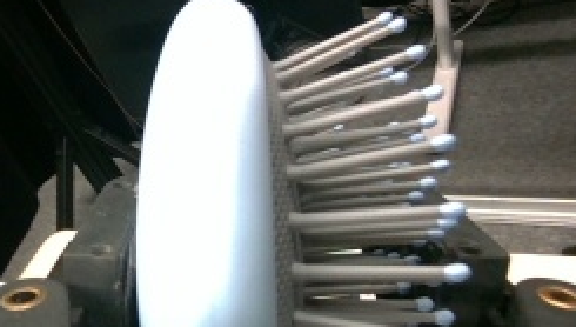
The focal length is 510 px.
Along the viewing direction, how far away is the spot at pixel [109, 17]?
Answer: Approx. 135.5 cm
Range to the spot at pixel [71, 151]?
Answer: Approx. 146.6 cm
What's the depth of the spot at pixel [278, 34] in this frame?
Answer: Approx. 195.7 cm
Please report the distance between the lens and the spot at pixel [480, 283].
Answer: Approx. 8.3 cm
